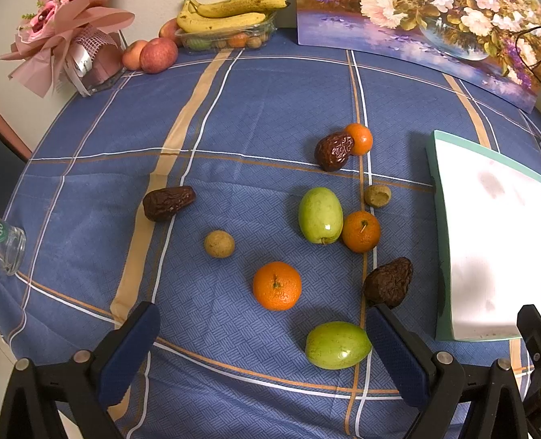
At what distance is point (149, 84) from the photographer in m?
0.362

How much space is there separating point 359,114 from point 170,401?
377 mm

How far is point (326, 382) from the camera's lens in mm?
166

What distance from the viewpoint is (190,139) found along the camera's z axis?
28.4cm

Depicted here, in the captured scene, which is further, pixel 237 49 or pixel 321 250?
pixel 237 49

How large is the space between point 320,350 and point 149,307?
4.77 inches

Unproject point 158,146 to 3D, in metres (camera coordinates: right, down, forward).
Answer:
(-0.142, -0.095, 0.285)

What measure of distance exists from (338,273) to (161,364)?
0.179m

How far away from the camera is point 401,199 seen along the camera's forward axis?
0.761 ft

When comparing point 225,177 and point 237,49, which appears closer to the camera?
point 225,177

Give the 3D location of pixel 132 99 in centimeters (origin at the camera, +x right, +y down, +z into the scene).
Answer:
(-23.7, -21.3, 34.7)

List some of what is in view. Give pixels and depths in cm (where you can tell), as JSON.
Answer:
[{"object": "punnet", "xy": [211, 40], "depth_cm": 36.7}, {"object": "wrinkled brown fruit", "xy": [388, 282], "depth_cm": 17.2}, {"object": "upright green fruit", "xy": [320, 214], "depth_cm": 19.5}, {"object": "pink bouquet", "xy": [67, 35]}]

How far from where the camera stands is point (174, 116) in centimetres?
30.7

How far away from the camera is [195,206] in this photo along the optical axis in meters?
0.244

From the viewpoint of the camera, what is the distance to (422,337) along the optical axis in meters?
0.173

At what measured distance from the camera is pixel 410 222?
0.723 ft

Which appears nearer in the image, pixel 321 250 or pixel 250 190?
pixel 321 250

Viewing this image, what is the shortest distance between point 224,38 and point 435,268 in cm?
48.4
